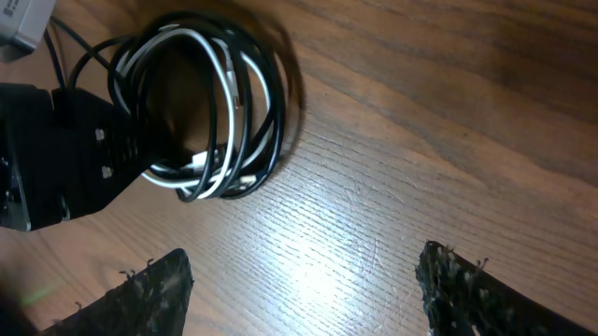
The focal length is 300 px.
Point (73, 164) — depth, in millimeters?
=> 148 millimeters
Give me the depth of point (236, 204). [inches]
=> 8.7 inches
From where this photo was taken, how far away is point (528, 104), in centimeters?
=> 14.5 centimeters
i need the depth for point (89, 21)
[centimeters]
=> 24.7 centimeters
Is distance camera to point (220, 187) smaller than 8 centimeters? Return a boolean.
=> False
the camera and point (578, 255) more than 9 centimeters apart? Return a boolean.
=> True
